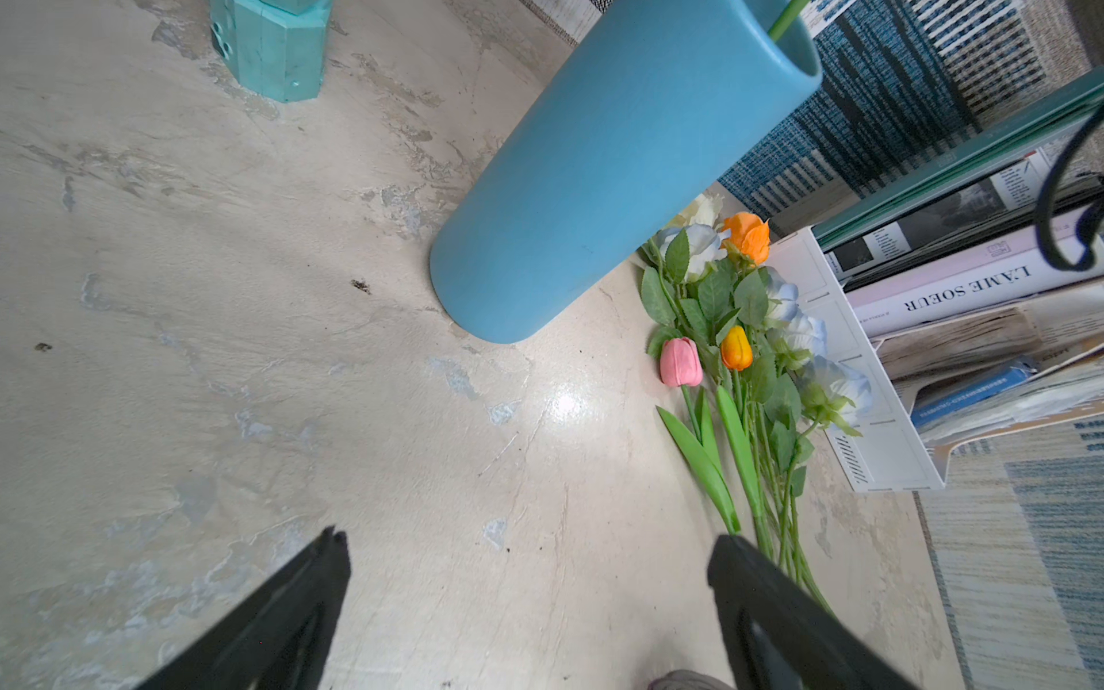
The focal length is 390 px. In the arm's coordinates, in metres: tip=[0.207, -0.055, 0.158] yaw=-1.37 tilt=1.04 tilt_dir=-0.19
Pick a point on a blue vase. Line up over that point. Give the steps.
Blue vase: at (676, 84)
Going straight down, the gripper lands at: (384, 544)
Offset right in the image: about 0.025 m
Offset up in the image: about 0.129 m
Image right, in the arm's axes = (cos(yaw), sin(yaw)) = (cos(-1.37), sin(-1.37)) = (0.199, -0.980)
Image up, in the arm's axes = (-sin(yaw), cos(yaw)) = (0.980, 0.199)
Move = offset right * image right + offset up * image up = 0.025 * (0.199, -0.980) + 0.129 * (0.980, 0.199) = (0.131, 0.001) m
New position = tip + move = (0.207, -0.055) + (0.131, 0.001) = (0.338, -0.054) m
Distance to move = sqrt(0.131^2 + 0.001^2) = 0.131 m
Lined up already (within 0.02 m)? 0.131 >= 0.02, so no
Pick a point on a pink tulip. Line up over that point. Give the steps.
Pink tulip: at (680, 365)
Going straight down, the gripper lands at: (384, 544)
Offset right in the image: about 0.229 m
Offset up in the image: about 0.133 m
Image right, in the arm's axes = (cos(yaw), sin(yaw)) = (cos(-1.37), sin(-1.37)) = (0.199, -0.980)
Image up, in the arm's axes = (-sin(yaw), cos(yaw)) = (0.980, 0.199)
Move = offset right * image right + offset up * image up = 0.229 * (0.199, -0.980) + 0.133 * (0.980, 0.199) = (0.176, -0.198) m
New position = tip + move = (0.207, -0.055) + (0.176, -0.198) = (0.383, -0.253) m
Distance to move = sqrt(0.176^2 + (-0.198)^2) = 0.265 m
Lined up already (within 0.02 m)? 0.265 >= 0.02, so no
